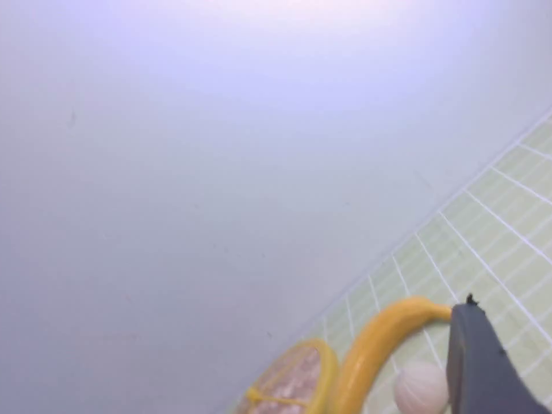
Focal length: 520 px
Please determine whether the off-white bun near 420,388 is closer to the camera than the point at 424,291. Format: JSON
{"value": true}

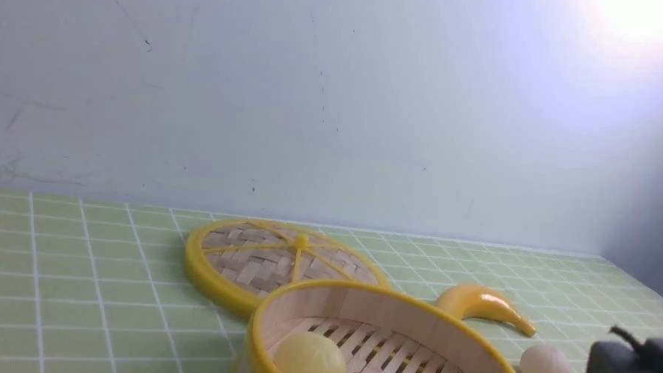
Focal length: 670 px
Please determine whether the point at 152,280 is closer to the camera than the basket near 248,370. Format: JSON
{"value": false}

